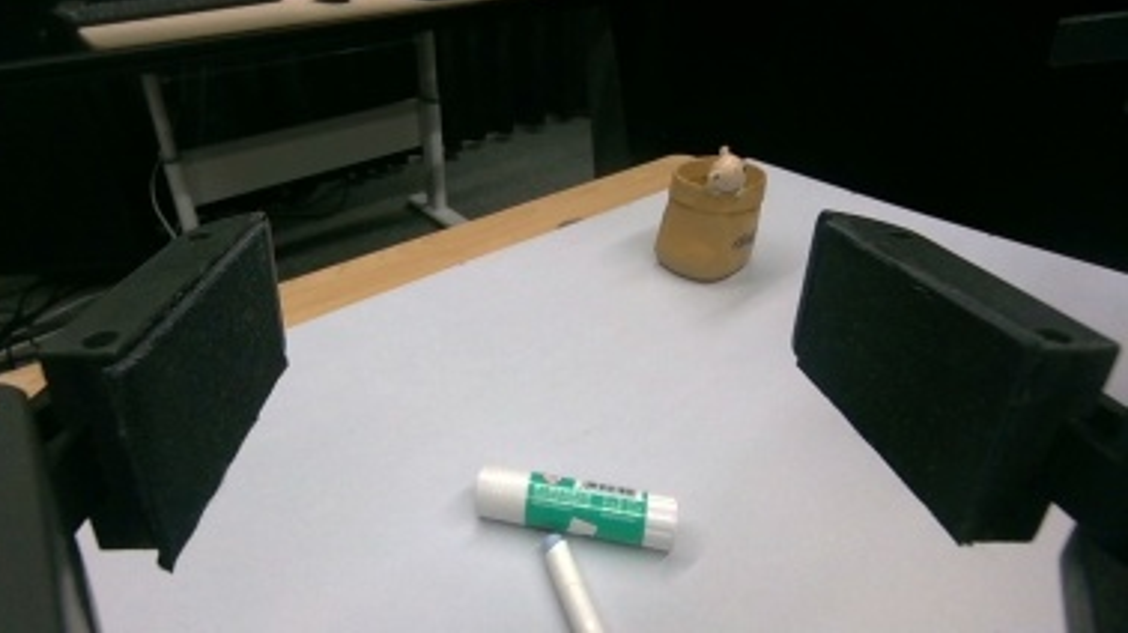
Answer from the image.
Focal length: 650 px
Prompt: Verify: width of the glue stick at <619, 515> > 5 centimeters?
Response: No.

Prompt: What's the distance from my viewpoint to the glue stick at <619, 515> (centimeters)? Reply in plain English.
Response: The glue stick at <619, 515> sits 30.4 centimeters from the camera.

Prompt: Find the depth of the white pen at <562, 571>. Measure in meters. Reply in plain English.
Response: Seen from the camera, the white pen at <562, 571> lies at a depth of 0.294 meters.

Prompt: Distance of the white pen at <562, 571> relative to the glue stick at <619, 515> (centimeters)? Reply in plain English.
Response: The Euclidean distance from the glue stick at <619, 515> to the white pen at <562, 571> measures 3.7 centimeters.

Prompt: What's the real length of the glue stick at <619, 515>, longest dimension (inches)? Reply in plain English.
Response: Along its longest axis, the glue stick at <619, 515> measures 3.7 inches.

